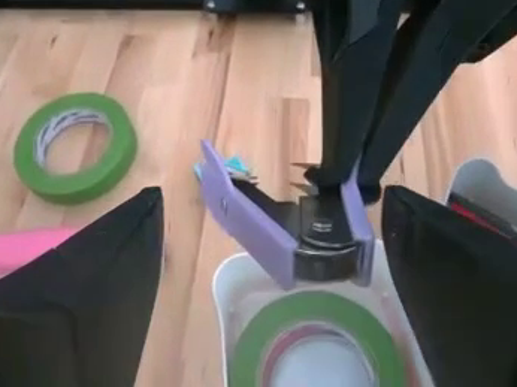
For horizontal centring in the image, the green tape roll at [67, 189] has to move to the right.
If the purple staple remover were picked up and set down at the green tape roll, it would have traveled across the image to the left.
Judged by distance to the camera, the purple staple remover versus the green tape roll is closer.
